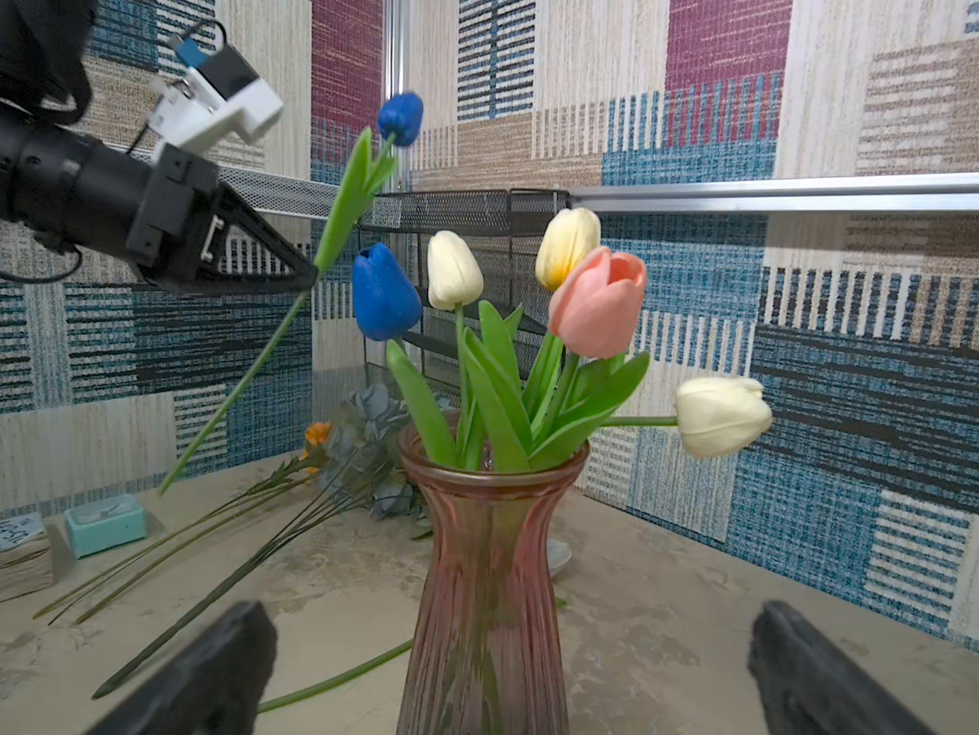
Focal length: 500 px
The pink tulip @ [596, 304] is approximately 3.1 cm in width.
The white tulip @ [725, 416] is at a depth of 22.8 cm.
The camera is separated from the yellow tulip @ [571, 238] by 26.8 cm.
